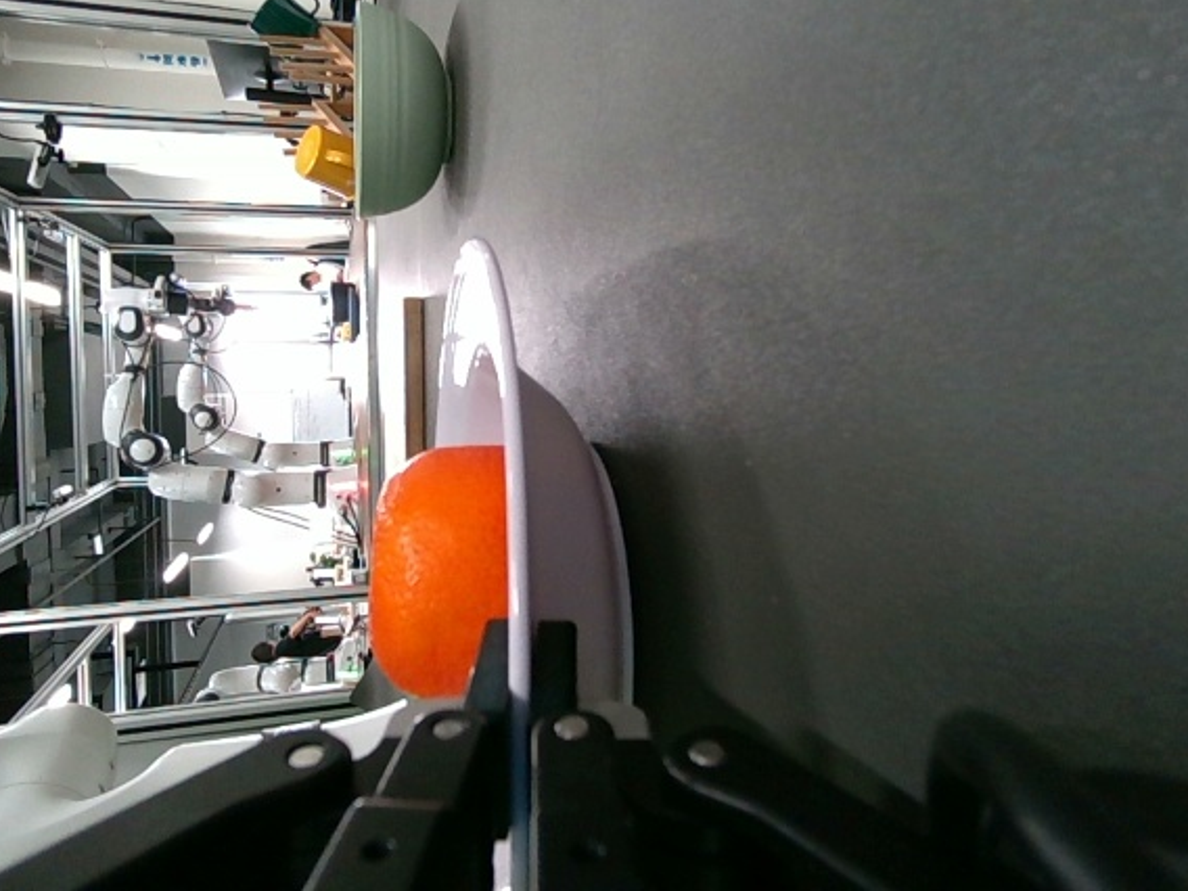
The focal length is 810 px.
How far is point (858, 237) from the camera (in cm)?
11.6
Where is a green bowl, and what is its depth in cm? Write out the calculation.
Position in the image: (404, 116)
Edges: (402, 17), (402, 208)
Span in the image = 208 − 17 = 191 px
True span ≈ 11.2 cm
Distance from the camera = focal length × true span ÷ span in the image = 810 × 11.2 ÷ 191 = 47.5 cm
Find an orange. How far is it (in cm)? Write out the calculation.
Position in the image: (442, 551)
Edges: (439, 448), (439, 695)
Span in the image = 695 − 448 = 247 px
True span ≈ 5.9 cm
Distance from the camera = focal length × true span ÷ span in the image = 810 × 5.9 ÷ 247 = 19.3 cm
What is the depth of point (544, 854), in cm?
8.6
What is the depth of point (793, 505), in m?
0.133
